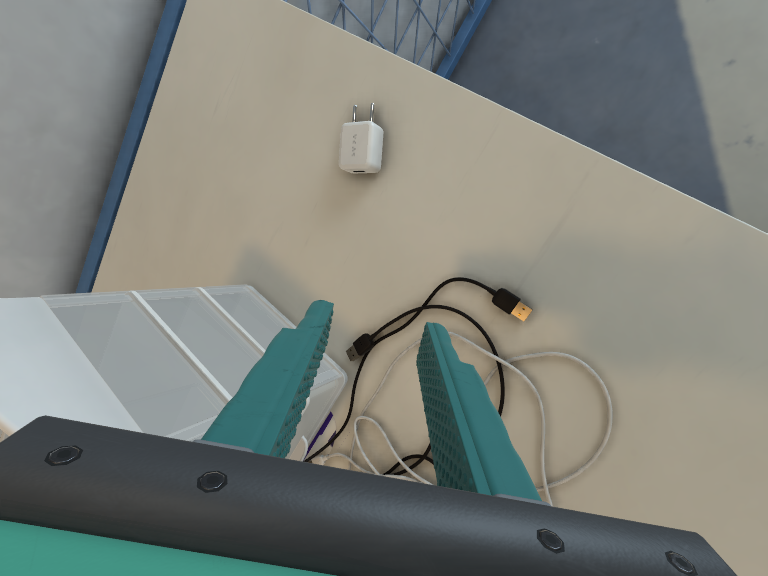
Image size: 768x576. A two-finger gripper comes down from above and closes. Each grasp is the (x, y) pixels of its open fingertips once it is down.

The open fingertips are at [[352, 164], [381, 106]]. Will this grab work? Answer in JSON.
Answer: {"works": false, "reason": "finger_hits_object"}

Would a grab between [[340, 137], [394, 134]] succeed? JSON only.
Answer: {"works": true}

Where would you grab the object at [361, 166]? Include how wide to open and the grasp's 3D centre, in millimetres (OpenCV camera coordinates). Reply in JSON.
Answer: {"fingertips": [[333, 142], [400, 158]], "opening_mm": 77, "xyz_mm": [-18, -132, 375]}

